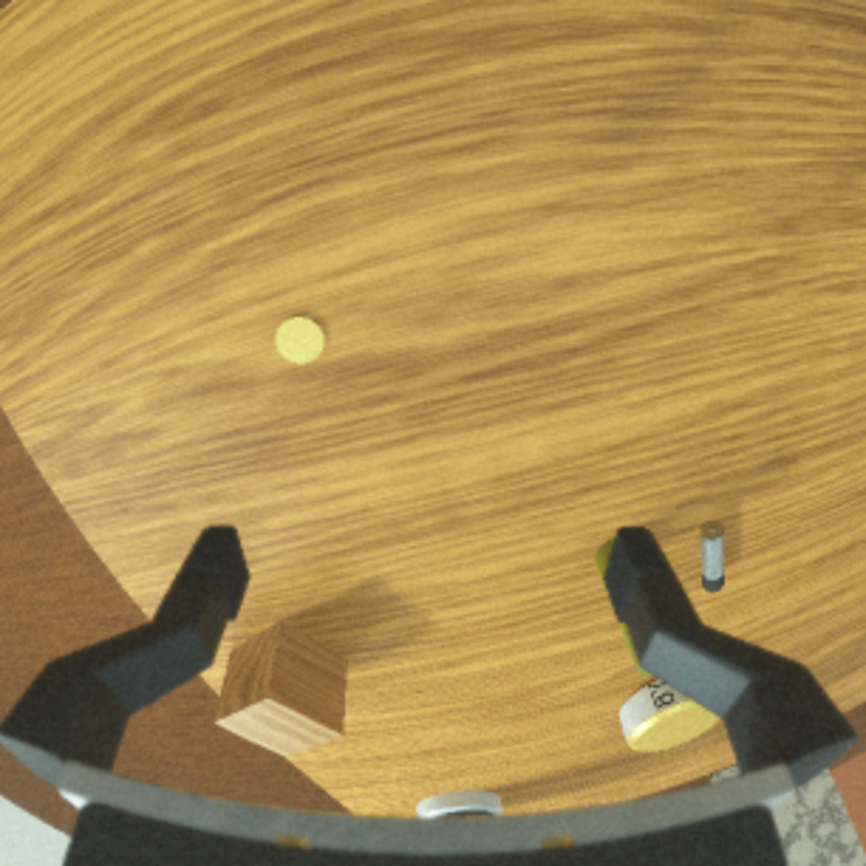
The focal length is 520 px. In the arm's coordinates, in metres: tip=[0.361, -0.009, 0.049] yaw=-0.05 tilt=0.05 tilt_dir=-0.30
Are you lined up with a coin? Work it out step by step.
Coin: at (301, 338)
Spot straight below the gripper: (414, 368)
Gap right in the picture ≈ -0.044 m
Gap up in the picture ≈ 0.015 m
Picture right, in the arm's axes = (cos(yaw), sin(yaw)) = (cos(-0.05), sin(-0.05)) = (0.999, -0.050)
Picture up, in the arm's axes = (-sin(yaw), cos(yaw)) = (0.050, 0.999)
Move = gap right · picture right + gap up · picture up = -0.044 · (0.999, -0.050) + 0.015 · (0.050, 0.999) = (-0.043, 0.017) m
Goal = tip + move = (0.361, -0.009) + (-0.043, 0.017) = (0.318, 0.008) m
Distance to move = √((-0.043)² + 0.017²) = 0.046 m
Lined up (within 0.02 m)? 0.046 ≥ 0.02, so no
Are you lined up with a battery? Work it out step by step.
Battery: at (711, 556)
Spot straight below the gripper: (414, 368)
Gap right in the picture ≈ 0.163 m
Gap up in the picture ≈ -0.105 m
Picture right, in the arm's axes = (cos(yaw), sin(yaw)) = (cos(-0.05), sin(-0.05)) = (0.999, -0.050)
Picture up, in the arm's axes = (-sin(yaw), cos(yaw)) = (0.050, 0.999)
Move = gap right · picture right + gap up · picture up = 0.163 · (0.999, -0.050) + (-0.105) · (0.050, 0.999) = (0.158, -0.113) m
Goal = tip + move = (0.361, -0.009) + (0.158, -0.113) = (0.519, -0.122) m
Distance to move = √(0.158² + (-0.113)²) = 0.194 m
Lined up (within 0.02 m)? 0.194 ≥ 0.02, so no
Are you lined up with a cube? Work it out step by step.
Cube: at (284, 691)
Spot straight below the gripper: (414, 368)
Gap right in the picture ≈ -0.072 m
Gap up in the picture ≈ -0.161 m
Picture right, in the arm's axes = (cos(yaw), sin(yaw)) = (cos(-0.05), sin(-0.05)) = (0.999, -0.050)
Picture up, in the arm's axes = (-sin(yaw), cos(yaw)) = (0.050, 0.999)
Move = gap right · picture right + gap up · picture up = -0.072 · (0.999, -0.050) + (-0.161) · (0.050, 0.999) = (-0.080, -0.157) m
Goal = tip + move = (0.361, -0.009) + (-0.080, -0.157) = (0.281, -0.166) m
Distance to move = √((-0.080)² + (-0.157)²) = 0.176 m
Lined up (within 0.02 m)? 0.176 ≥ 0.02, so no
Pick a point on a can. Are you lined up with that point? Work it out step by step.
Can: at (663, 717)
Spot straight below the gripper: (414, 368)
Gap right in the picture ≈ 0.178 m
Gap up in the picture ≈ -0.253 m
Picture right, in the arm's axes = (cos(yaw), sin(yaw)) = (cos(-0.05), sin(-0.05)) = (0.999, -0.050)
Picture up, in the arm's axes = (-sin(yaw), cos(yaw)) = (0.050, 0.999)
Move = gap right · picture right + gap up · picture up = 0.178 · (0.999, -0.050) + (-0.253) · (0.050, 0.999) = (0.165, -0.262) m
Goal = tip + move = (0.361, -0.009) + (0.165, -0.262) = (0.526, -0.271) m
Distance to move = √(0.165² + (-0.262)²) = 0.310 m
Lined up (within 0.02 m)? 0.310 ≥ 0.02, so no
